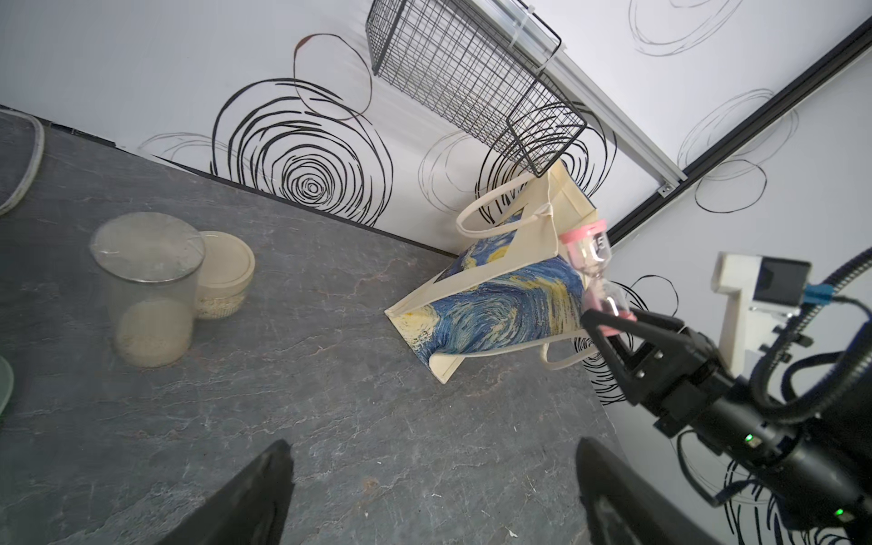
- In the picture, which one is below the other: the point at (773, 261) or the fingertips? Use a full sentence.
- In the picture, the fingertips are below the point at (773, 261).
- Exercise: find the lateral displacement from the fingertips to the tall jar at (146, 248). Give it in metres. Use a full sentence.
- The off-center distance of the tall jar at (146, 248) from the gripper centerline is 0.229m to the left.
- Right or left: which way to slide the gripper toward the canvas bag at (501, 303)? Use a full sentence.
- In the photo, the canvas bag at (501, 303) is found to the right of the gripper.
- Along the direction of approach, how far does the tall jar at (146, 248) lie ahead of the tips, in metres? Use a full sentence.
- The axial distance from the jaws to the tall jar at (146, 248) is 0.164m.
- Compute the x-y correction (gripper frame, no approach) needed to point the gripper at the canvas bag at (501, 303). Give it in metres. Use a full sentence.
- It's 0.104m to the right and 0.159m down in the gripper's frame.
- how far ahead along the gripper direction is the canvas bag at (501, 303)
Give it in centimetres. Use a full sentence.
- Projected onto the approach axis, the distance from the fingertips to the canvas bag at (501, 303) comes to 33.6cm.
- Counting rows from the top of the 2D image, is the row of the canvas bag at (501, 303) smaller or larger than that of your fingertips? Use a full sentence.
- The row number is smaller for the canvas bag at (501, 303).
